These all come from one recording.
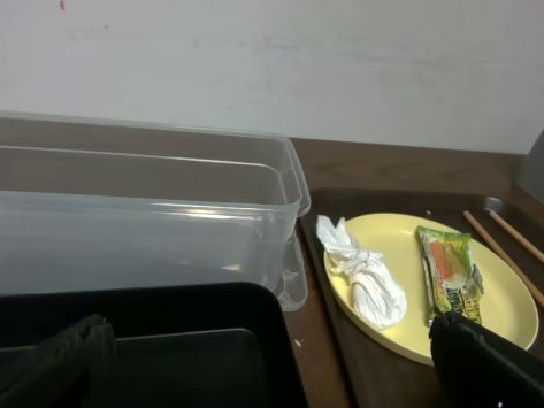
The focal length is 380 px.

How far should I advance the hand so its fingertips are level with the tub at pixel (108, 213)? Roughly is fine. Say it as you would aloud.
Fourteen centimetres.
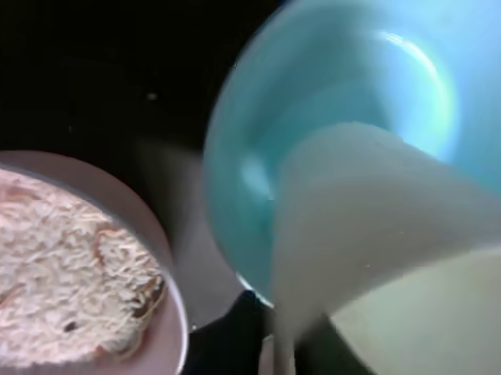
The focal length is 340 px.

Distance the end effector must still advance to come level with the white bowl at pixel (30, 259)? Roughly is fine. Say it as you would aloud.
Three centimetres.
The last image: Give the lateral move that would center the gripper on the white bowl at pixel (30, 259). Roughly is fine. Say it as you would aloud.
Nine centimetres left.
